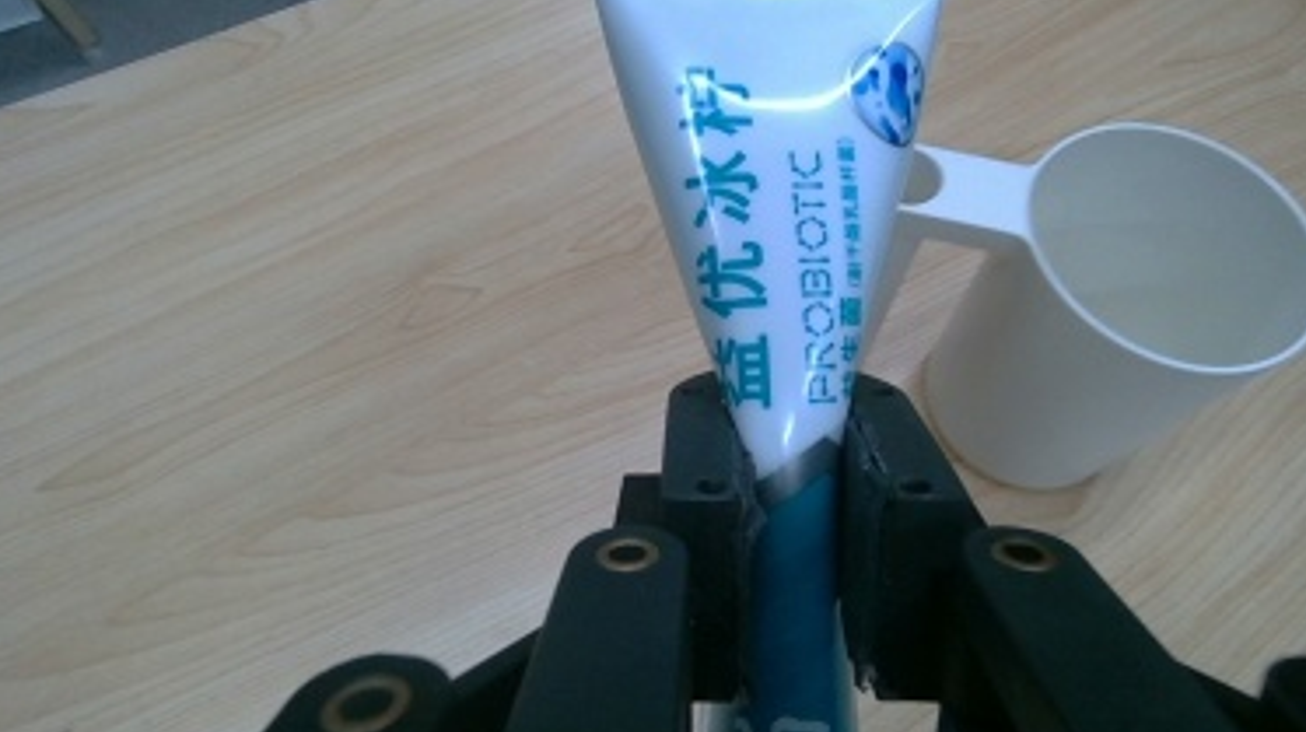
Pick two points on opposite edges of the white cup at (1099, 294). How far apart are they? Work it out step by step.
Real span ≈ 7.9 cm
Endpoints: (1022, 164), (1176, 423)
Span in the image = √((1176 − 1022)² + (423 − 164)²) = 301 px
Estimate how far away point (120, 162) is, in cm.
31.0
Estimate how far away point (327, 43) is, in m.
0.34
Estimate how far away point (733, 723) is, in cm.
9.2
